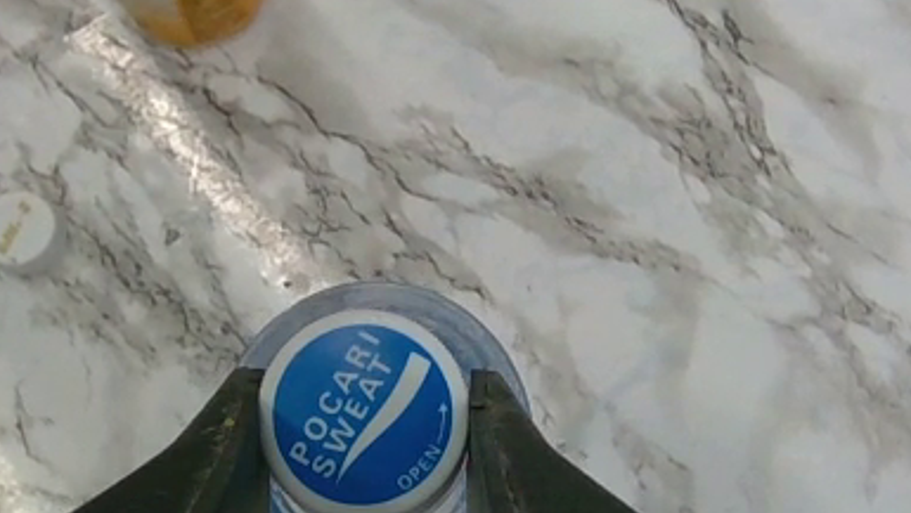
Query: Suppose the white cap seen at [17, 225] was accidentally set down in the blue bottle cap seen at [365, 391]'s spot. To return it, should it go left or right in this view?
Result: left
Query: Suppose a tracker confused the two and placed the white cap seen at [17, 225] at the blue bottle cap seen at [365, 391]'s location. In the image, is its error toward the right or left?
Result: right
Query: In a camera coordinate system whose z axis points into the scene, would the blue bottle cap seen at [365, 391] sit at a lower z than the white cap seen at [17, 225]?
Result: yes
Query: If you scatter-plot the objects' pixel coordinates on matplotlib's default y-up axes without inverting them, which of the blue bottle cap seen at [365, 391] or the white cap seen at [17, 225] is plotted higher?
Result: the blue bottle cap
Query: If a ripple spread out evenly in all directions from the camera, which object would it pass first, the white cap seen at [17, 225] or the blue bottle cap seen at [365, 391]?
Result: the blue bottle cap
